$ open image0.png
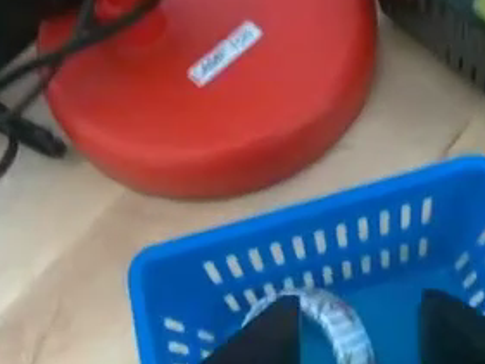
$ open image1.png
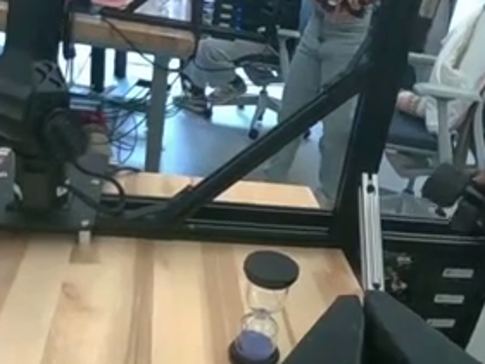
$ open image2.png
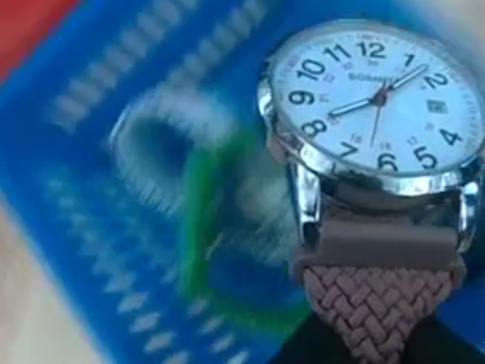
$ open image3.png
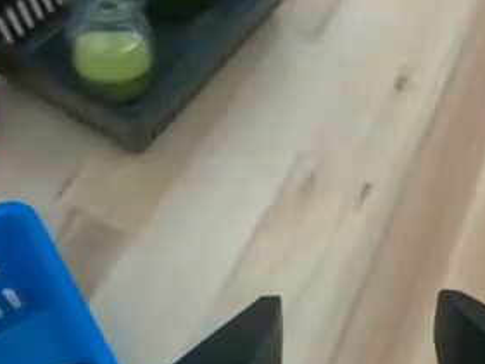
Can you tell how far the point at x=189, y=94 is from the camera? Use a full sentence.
The estimated depth of the point at x=189, y=94 from the camera is 27.0 cm.
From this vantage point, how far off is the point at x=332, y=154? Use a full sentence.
The point at x=332, y=154 sits 27.7 cm from the camera.
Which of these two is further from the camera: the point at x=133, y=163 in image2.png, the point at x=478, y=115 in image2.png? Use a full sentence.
Of the point at x=133, y=163 in image2.png and the point at x=478, y=115 in image2.png, the more remote from the camera is the point at x=133, y=163 in image2.png.
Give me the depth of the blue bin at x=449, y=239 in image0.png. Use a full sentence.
The distance between the lens and the blue bin at x=449, y=239 in image0.png is 18.5 cm.
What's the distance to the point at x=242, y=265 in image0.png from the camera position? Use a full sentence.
The depth of the point at x=242, y=265 in image0.png is 17.6 cm.
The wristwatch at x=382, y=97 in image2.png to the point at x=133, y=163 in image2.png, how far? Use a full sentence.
The Euclidean distance from the wristwatch at x=382, y=97 in image2.png to the point at x=133, y=163 in image2.png measures 11.3 cm.
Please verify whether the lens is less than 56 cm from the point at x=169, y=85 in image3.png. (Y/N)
Y.
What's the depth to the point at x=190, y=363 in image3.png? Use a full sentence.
From the lens, the point at x=190, y=363 in image3.png is about 7.5 cm away.
